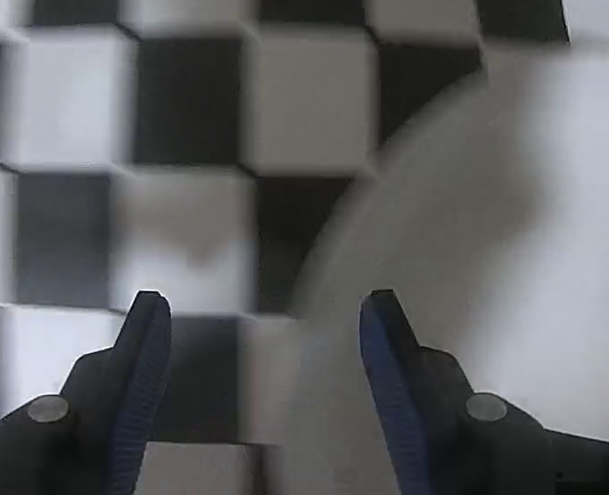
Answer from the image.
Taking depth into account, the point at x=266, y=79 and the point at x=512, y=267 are 4 in apart.
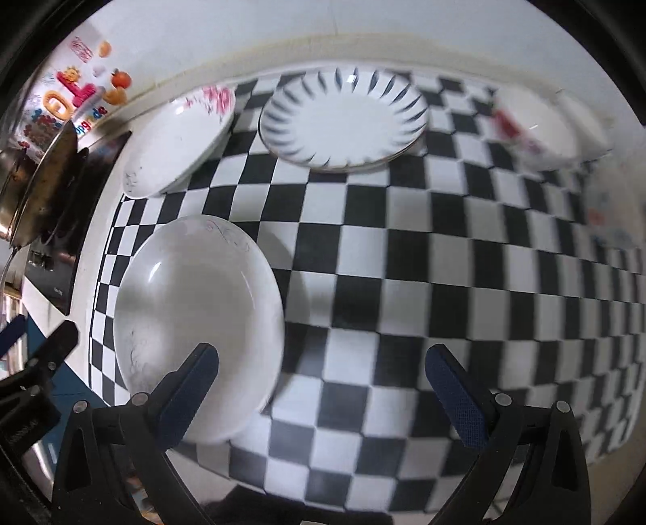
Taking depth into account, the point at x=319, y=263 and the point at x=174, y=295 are 7 in apart.
